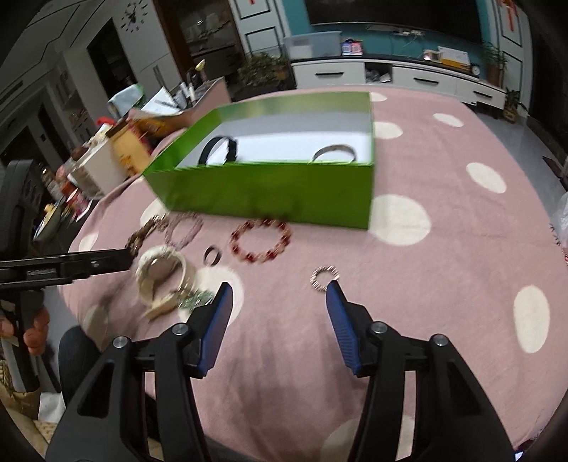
The spot at 292,84 sits 172 cm from the camera.
Looking through the camera, the spot at 256,256 is about 21 cm away.
In the real scene, the spot at 215,166 and the spot at 107,166 are separated by 42 cm, point to point.
Weighing the spot at 215,166 against the spot at 215,50 for camera distance, the nearer is the spot at 215,166.
In this image, the depth of the spot at 107,166 is roughly 39 cm.
Taking depth into account, the spot at 440,231 and the spot at 245,360 are 21 cm apart.
The image puts the spot at 440,231 at a depth of 17 cm.
